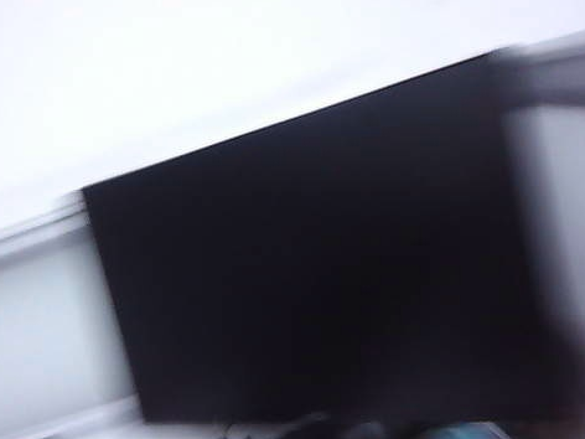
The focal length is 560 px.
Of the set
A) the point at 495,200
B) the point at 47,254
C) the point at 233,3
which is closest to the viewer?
the point at 495,200

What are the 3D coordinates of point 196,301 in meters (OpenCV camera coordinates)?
(-0.112, 0.096, 0.656)

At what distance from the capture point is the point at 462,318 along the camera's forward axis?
0.515 metres

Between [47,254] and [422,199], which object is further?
[47,254]

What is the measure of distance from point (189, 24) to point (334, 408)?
0.482m

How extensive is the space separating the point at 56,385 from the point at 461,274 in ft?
1.982

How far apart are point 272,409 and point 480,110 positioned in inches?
15.85

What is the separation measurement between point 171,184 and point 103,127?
0.168 meters

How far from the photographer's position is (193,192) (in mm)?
615

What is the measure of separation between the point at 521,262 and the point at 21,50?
642mm

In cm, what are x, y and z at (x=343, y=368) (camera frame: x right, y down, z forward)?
(5.4, 15.6, 59.0)

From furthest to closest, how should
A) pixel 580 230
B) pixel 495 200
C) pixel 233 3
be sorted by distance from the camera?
pixel 233 3
pixel 580 230
pixel 495 200

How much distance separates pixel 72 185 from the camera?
0.743 m

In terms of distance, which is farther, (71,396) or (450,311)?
(71,396)

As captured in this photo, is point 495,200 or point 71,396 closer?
point 495,200

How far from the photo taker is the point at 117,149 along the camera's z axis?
28.68 inches

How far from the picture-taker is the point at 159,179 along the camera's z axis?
0.632 metres

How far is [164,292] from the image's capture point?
674 millimetres

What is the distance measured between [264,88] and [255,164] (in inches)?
6.30

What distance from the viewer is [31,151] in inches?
29.24

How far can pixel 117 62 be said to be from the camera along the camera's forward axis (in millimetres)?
710

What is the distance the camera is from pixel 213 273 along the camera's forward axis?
2.077 ft

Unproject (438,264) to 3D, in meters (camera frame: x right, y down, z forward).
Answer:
(0.132, 0.041, 0.512)
